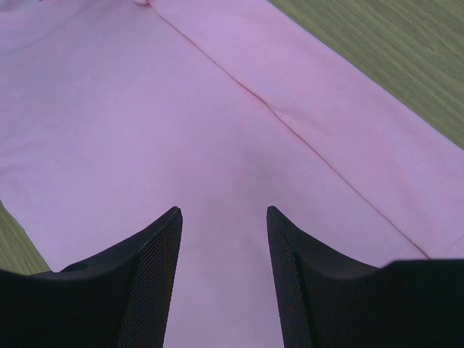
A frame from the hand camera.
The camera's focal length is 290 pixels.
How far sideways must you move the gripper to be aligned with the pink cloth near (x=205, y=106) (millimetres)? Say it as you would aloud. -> Left by twenty-two millimetres
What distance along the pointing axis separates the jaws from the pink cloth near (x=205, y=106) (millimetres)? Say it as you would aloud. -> One hundred fifty-three millimetres
